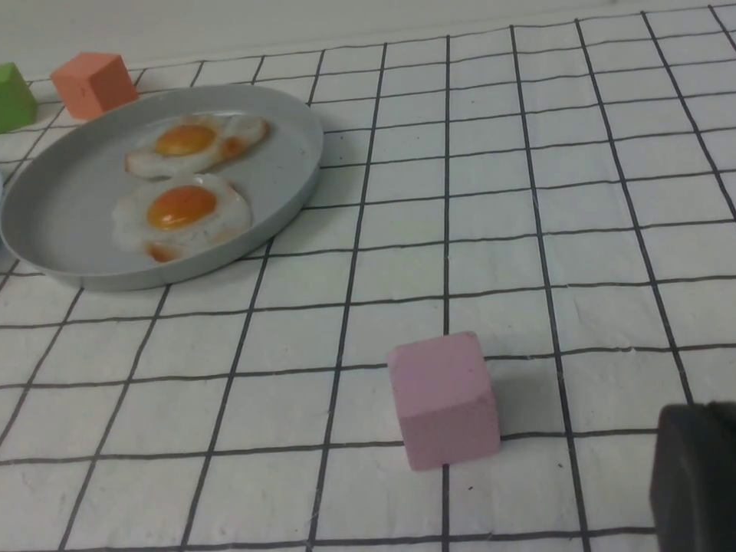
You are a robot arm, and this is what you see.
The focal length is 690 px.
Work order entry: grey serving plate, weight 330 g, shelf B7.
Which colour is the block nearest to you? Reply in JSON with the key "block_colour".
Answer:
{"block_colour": "pink"}
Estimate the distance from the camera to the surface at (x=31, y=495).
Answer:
28.9 cm or so.
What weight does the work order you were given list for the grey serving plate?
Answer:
The work order lists its weight as 330 g.
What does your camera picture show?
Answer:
It shows a grey plate of two fried eggs and a few coloured blocks on a white surface with a black grid.
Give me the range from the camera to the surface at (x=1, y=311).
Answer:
Looks like 37.8 cm.
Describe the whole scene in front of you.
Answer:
A white surface with a grid of black lines holds a grey round plate with two fried eggs on it. A pink block sits by itself nearer to you, while an orange block and a green block are behind the plate at the far left. Part of a dark object shows at the lower right edge.
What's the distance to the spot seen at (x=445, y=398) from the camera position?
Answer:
Somewhere near 24.1 cm.
